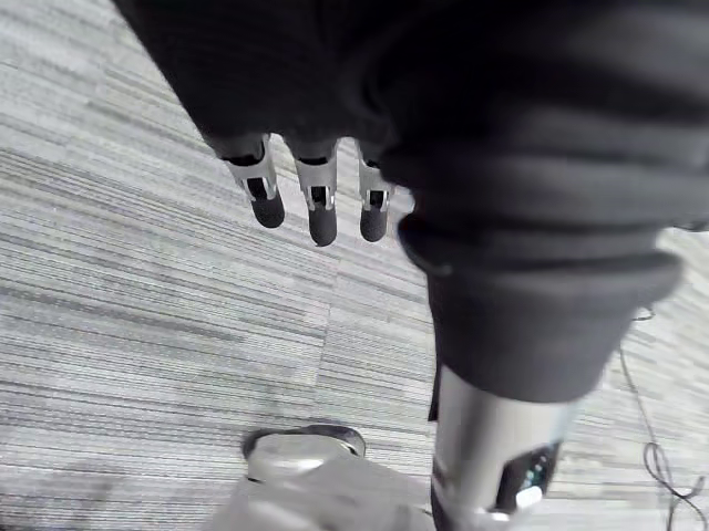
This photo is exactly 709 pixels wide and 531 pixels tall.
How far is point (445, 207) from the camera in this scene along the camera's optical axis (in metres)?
0.07

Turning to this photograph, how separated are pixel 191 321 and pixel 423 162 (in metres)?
0.56

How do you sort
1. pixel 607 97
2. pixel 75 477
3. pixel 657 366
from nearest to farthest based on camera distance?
pixel 607 97 → pixel 75 477 → pixel 657 366

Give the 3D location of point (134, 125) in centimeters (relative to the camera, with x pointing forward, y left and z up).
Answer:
(55.3, 37.9, 25.1)

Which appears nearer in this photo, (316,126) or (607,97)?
(607,97)

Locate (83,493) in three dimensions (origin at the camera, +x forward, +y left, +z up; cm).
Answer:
(44.8, 37.8, -29.1)

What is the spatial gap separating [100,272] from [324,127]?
0.56m

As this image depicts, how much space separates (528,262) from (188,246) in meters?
0.59

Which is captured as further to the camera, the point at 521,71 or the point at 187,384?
the point at 187,384

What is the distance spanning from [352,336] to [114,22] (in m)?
0.69

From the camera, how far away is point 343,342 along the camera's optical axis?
25.62 inches

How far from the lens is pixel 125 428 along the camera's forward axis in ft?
1.58

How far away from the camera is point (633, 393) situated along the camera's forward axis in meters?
1.08

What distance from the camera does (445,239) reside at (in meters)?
0.07

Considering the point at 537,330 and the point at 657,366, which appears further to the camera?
the point at 657,366

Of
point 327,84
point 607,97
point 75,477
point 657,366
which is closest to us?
point 607,97

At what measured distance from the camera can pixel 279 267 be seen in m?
0.62

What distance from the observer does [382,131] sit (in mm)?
81

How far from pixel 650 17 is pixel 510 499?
9.9 cm

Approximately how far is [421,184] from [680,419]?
5.504 feet

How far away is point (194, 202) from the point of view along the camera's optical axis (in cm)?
57.3

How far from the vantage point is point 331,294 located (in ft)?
2.16

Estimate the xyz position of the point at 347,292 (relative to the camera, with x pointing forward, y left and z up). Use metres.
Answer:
(0.674, 0.034, -0.031)
